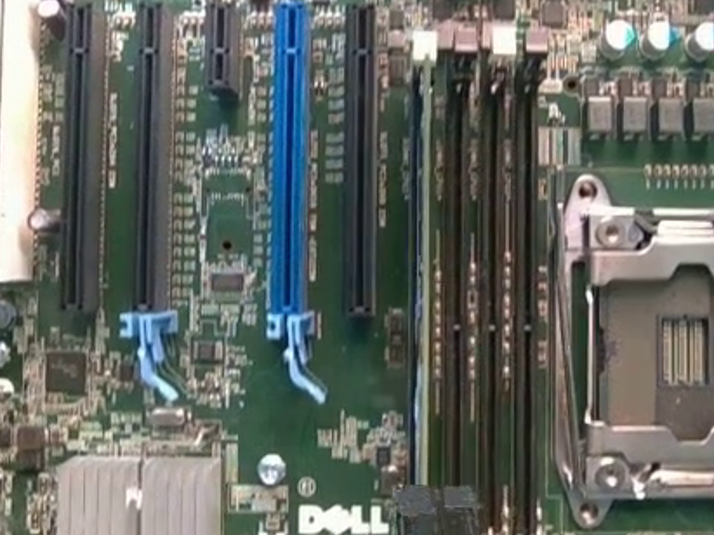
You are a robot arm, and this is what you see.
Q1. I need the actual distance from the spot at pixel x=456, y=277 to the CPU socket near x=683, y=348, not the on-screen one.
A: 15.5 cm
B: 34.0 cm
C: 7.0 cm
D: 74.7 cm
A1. C: 7.0 cm

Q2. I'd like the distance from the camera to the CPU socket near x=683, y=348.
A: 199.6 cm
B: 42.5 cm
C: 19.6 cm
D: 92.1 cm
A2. C: 19.6 cm

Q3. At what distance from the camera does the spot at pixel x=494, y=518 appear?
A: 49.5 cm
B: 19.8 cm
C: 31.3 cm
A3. B: 19.8 cm

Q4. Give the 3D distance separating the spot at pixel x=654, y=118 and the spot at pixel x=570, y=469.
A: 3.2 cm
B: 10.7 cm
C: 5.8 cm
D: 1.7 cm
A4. B: 10.7 cm

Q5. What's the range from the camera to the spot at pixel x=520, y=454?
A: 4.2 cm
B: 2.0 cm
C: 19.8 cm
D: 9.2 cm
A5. C: 19.8 cm

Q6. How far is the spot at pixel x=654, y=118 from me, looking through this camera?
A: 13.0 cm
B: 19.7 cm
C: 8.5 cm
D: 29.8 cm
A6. B: 19.7 cm

